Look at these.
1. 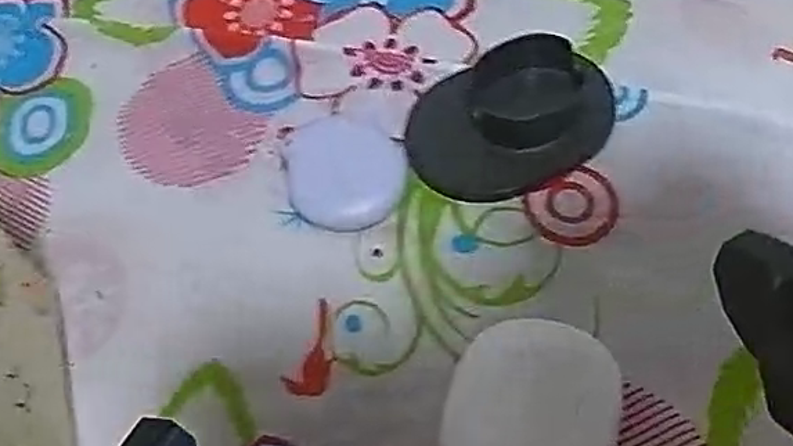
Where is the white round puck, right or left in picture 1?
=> Right
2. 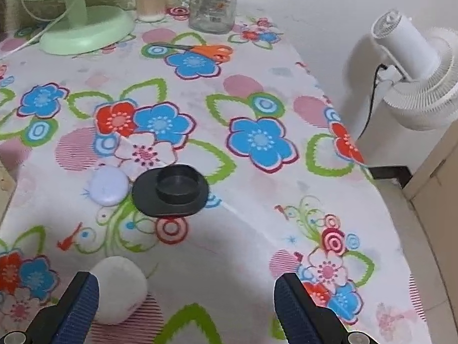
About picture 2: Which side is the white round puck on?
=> Left
